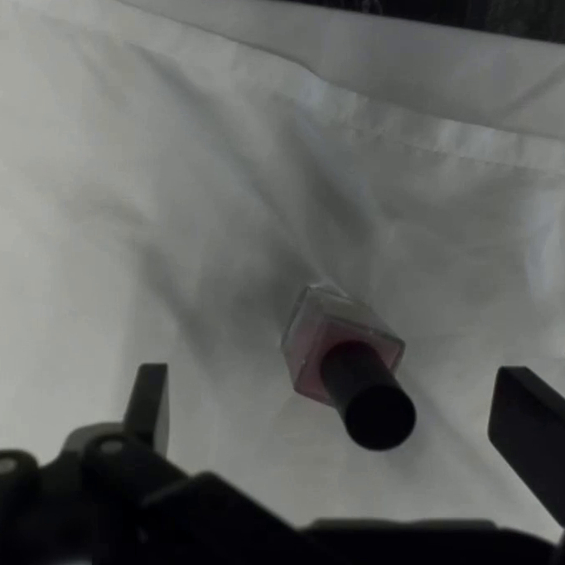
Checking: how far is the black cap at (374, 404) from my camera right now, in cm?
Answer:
14.7 centimeters.
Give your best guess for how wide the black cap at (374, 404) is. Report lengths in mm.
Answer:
15 millimeters.
